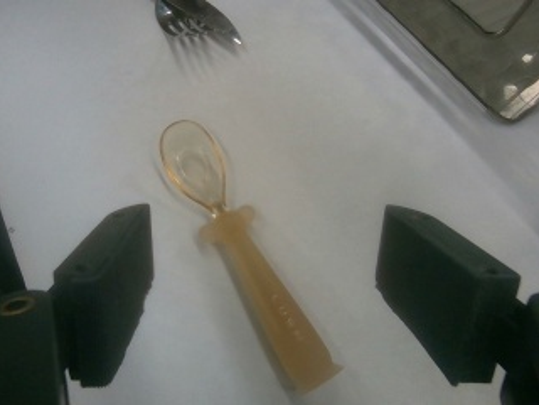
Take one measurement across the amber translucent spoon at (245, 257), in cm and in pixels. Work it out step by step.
Real size ≈ 14.1 cm
Edges: (172, 124), (316, 385)
Size in pixels = √((316 − 172)² + (385 − 124)²) = 298 px
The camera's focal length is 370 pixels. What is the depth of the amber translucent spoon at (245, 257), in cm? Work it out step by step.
Distance = focal length × real size / size in pixels = 370 × 14.1 / 298 = 17.5 cm
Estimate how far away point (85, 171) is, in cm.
18.6
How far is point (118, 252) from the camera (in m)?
0.08
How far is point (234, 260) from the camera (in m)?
0.16
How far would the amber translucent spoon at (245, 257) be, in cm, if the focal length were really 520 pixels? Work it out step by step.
Distance = focal length × real size / size in pixels = 520 × 14.1 / 298 = 24.6 cm
